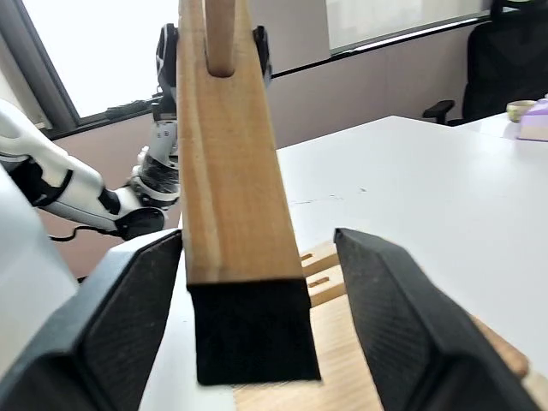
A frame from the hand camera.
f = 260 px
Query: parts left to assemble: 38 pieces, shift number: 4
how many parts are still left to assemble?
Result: 38 pieces
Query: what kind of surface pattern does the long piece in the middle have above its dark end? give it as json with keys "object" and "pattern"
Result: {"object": "long wooden piece", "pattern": "natural wood grain"}
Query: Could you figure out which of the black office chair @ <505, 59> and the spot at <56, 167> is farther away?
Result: the black office chair @ <505, 59>
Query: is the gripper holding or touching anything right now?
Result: a wooden piece with a black end is between the fingers, but it's not clear they're actually touching it.
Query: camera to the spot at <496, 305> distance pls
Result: approx. 10.5 inches
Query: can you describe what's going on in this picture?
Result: a gripper with two dark fingers is over a white table, with a long wooden piece in the middle of the view and more pale wooden parts lying beneath it. a white and black robot arm is off to the left near a bright window. there's a black office chair in the back right.
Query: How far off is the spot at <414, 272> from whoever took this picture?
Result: approx. 2.5 inches
